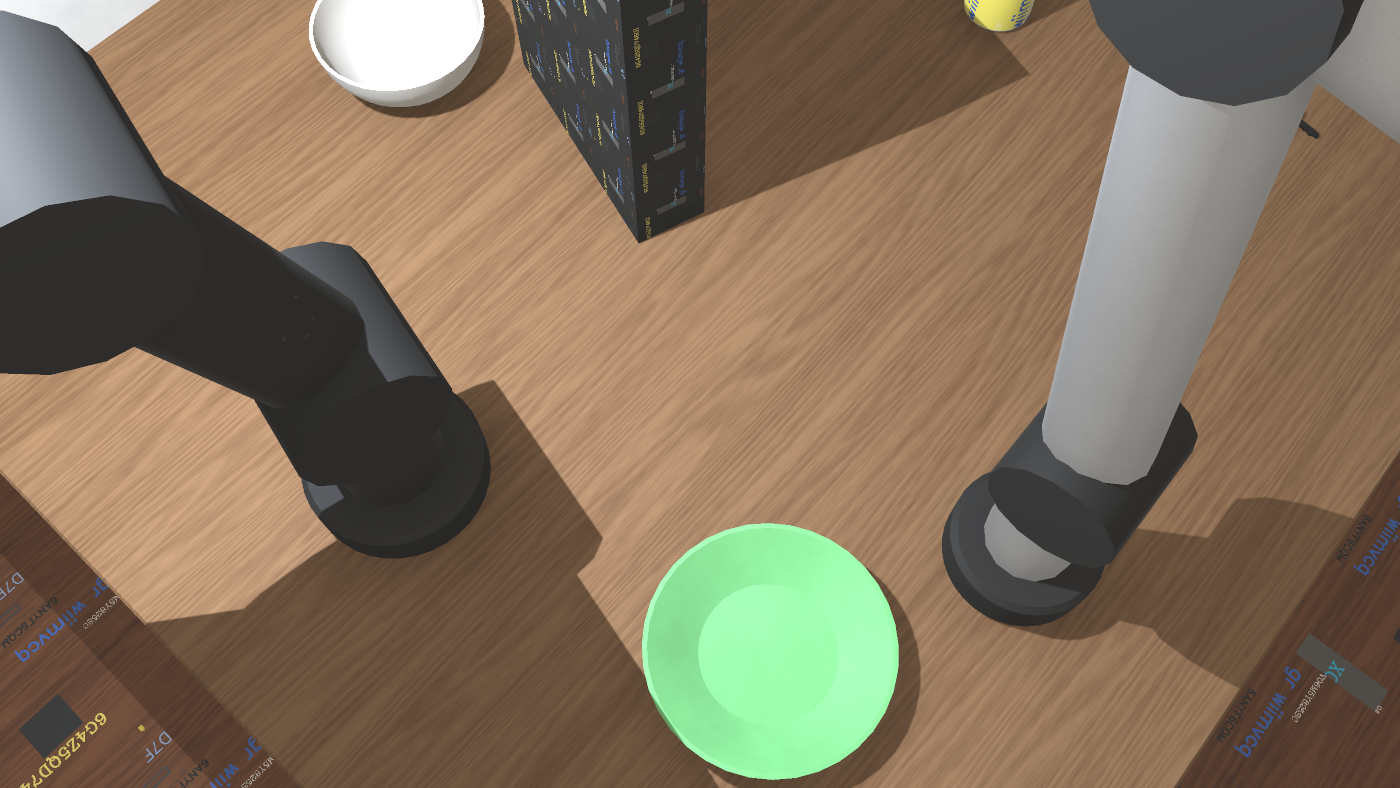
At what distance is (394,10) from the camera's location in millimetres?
923

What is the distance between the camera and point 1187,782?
1383 millimetres

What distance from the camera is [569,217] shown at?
86.2 centimetres

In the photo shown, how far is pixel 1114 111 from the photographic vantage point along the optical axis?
2.972 ft

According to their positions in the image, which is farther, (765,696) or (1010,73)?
(1010,73)

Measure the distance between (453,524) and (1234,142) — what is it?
515 millimetres

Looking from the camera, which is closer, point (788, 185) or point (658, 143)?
point (658, 143)

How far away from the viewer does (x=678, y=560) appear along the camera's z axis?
0.73 m

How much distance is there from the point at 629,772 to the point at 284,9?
25.93 inches

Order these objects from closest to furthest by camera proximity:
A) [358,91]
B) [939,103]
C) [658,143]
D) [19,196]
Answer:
[19,196]
[658,143]
[358,91]
[939,103]

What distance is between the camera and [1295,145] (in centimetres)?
89.3

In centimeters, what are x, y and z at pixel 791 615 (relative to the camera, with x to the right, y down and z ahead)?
(5.7, 13.9, 73.3)

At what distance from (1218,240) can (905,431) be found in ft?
1.27

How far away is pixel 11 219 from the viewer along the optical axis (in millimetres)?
369

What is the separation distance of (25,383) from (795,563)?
1.765ft

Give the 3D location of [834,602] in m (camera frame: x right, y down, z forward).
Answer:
(0.084, 0.130, 0.732)

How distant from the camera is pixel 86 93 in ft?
1.36
